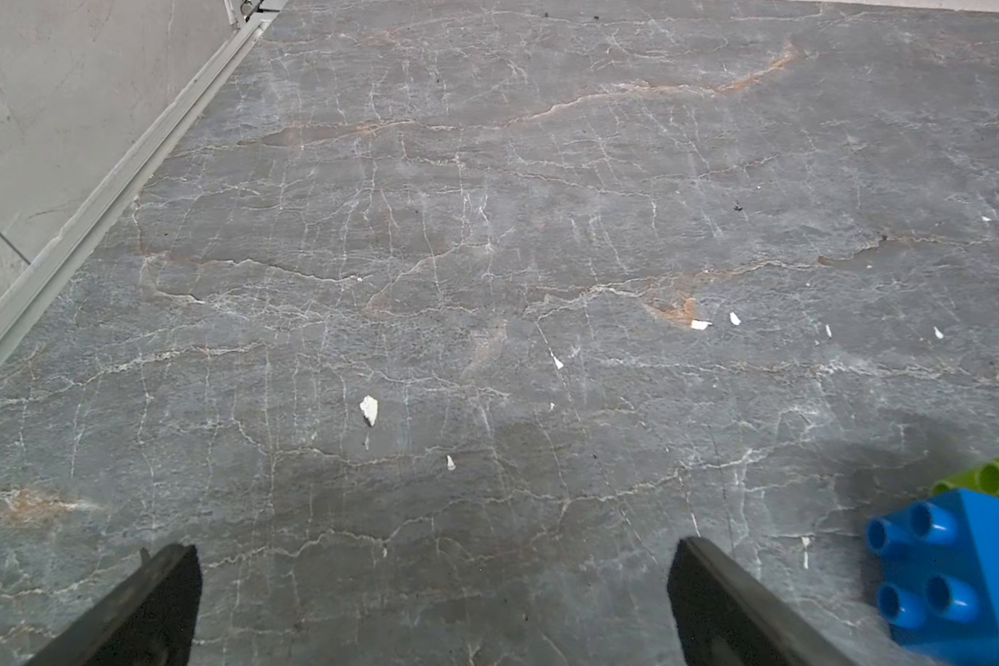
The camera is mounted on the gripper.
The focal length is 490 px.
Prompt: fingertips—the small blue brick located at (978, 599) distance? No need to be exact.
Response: 13cm away.

